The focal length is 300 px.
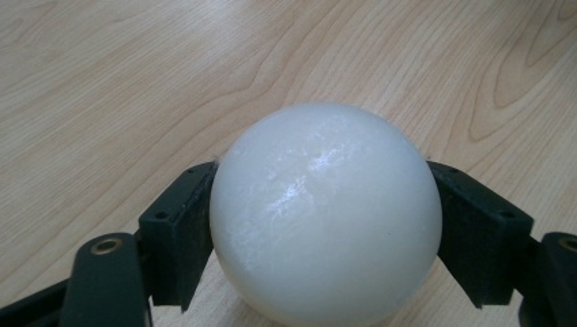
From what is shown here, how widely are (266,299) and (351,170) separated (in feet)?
0.119

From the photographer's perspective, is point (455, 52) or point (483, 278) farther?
point (455, 52)

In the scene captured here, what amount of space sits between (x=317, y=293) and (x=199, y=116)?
129mm

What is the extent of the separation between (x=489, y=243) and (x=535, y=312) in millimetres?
15

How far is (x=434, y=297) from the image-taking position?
12.6 cm

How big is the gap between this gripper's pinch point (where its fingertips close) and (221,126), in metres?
0.074

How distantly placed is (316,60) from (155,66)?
3.92 inches

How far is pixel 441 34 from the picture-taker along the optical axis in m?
0.187

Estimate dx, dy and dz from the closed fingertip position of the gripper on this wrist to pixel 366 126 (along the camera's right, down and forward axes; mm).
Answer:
(11, -18, -34)

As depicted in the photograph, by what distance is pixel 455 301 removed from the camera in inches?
4.91

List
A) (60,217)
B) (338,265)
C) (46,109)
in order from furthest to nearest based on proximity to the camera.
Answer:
(46,109) → (60,217) → (338,265)

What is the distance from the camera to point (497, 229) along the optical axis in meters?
0.066

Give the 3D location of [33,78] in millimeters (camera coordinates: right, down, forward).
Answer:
(-158, -53, 182)

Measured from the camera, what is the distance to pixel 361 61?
17.9 cm

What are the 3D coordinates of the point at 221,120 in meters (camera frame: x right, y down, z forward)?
(-0.038, -0.024, 0.165)

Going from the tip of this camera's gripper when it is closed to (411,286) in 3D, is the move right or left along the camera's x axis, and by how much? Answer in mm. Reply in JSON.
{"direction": "right", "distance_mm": 21}

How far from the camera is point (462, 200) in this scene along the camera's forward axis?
0.252 feet

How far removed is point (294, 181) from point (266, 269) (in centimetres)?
2.1

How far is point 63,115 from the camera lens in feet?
0.558

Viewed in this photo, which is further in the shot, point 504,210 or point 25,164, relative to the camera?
point 25,164

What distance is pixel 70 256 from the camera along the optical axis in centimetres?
13.7

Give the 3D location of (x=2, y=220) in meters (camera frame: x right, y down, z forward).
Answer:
(-0.142, 0.028, 0.145)

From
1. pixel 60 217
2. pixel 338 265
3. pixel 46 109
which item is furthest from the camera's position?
pixel 46 109

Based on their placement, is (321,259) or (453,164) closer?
(321,259)

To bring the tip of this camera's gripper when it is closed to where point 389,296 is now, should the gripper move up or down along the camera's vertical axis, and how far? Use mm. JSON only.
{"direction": "down", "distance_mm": 24}

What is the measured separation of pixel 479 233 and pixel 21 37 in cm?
27.6

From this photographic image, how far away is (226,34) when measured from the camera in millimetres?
192
